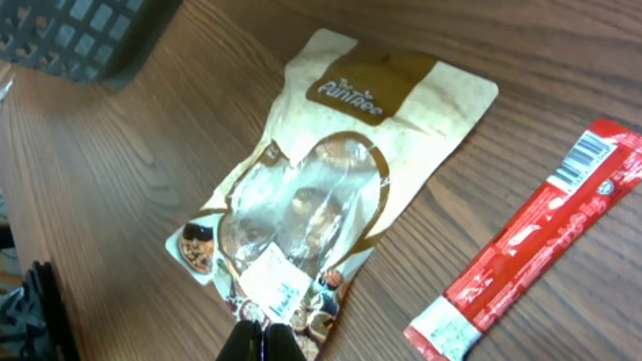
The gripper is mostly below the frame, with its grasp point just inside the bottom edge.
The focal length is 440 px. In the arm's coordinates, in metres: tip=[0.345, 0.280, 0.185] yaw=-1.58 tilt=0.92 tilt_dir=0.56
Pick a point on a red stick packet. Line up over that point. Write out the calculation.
Red stick packet: at (612, 158)
Spot straight below the gripper: (463, 330)
Error right in the picture: about 0.080 m
Error up in the picture: about 0.083 m
Picture right, in the arm's axes = (cos(yaw), sin(yaw)) = (cos(-1.58), sin(-1.58)) = (-0.009, -1.000)
Picture up, in the arm's axes = (-sin(yaw), cos(yaw)) = (1.000, -0.009)
Move = error right * picture right + error up * picture up = 0.080 * (-0.009, -1.000) + 0.083 * (1.000, -0.009) = (0.082, -0.081) m
Goal = tip + move = (0.345, 0.280) + (0.082, -0.081) = (0.427, 0.199) m
Length of the move = sqrt(0.082^2 + (-0.081)^2) = 0.115 m
Already lined up (within 0.02 m)? 0.115 >= 0.02, so no
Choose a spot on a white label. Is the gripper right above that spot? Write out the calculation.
White label: at (274, 284)
Spot straight below the gripper: (463, 330)
Error right in the picture: about -0.111 m
Error up in the picture: about 0.027 m
Picture right, in the arm's axes = (cos(yaw), sin(yaw)) = (cos(-1.58), sin(-1.58)) = (-0.009, -1.000)
Picture up, in the arm's axes = (-sin(yaw), cos(yaw)) = (1.000, -0.009)
Move = error right * picture right + error up * picture up = -0.111 * (-0.009, -1.000) + 0.027 * (1.000, -0.009) = (0.028, 0.111) m
Goal = tip + move = (0.345, 0.280) + (0.028, 0.111) = (0.373, 0.391) m
Length of the move = sqrt(0.028^2 + 0.111^2) = 0.114 m
Lined up (within 0.02 m)? 0.114 >= 0.02, so no
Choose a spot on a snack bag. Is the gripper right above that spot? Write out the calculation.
Snack bag: at (376, 109)
Spot straight below the gripper: (463, 330)
Error right in the picture: about -0.035 m
Error up in the picture: about 0.137 m
Picture right, in the arm's axes = (cos(yaw), sin(yaw)) = (cos(-1.58), sin(-1.58)) = (-0.009, -1.000)
Picture up, in the arm's axes = (-sin(yaw), cos(yaw)) = (1.000, -0.009)
Move = error right * picture right + error up * picture up = -0.035 * (-0.009, -1.000) + 0.137 * (1.000, -0.009) = (0.137, 0.034) m
Goal = tip + move = (0.345, 0.280) + (0.137, 0.034) = (0.482, 0.314) m
Length of the move = sqrt(0.137^2 + 0.034^2) = 0.141 m
Lined up (within 0.02 m)? 0.141 >= 0.02, so no
